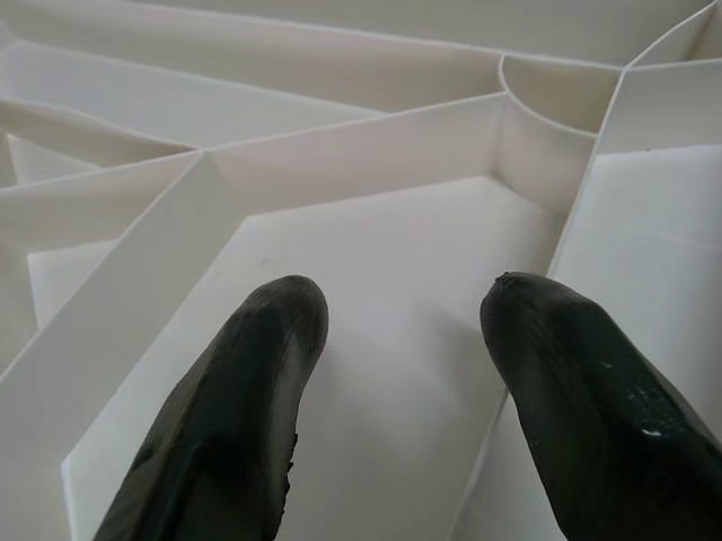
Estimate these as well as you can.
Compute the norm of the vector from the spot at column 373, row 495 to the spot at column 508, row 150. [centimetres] 11.1 cm
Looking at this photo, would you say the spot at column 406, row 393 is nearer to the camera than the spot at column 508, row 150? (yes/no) Yes
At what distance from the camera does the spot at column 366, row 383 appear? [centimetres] 11.9 cm
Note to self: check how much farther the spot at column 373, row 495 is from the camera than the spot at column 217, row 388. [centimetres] 3.8 cm
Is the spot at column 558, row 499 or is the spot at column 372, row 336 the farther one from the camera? The spot at column 372, row 336
